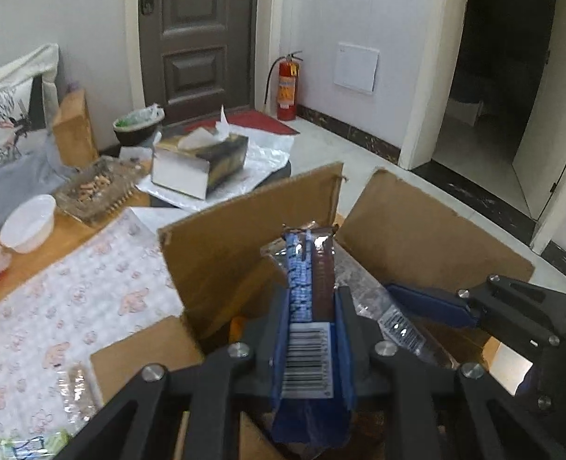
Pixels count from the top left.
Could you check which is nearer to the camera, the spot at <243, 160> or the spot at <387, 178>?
That would be the spot at <387, 178>.
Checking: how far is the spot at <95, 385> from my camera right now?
9.0 inches.
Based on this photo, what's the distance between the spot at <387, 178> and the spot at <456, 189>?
roughly 57.6 inches
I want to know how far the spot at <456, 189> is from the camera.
54.1 inches.
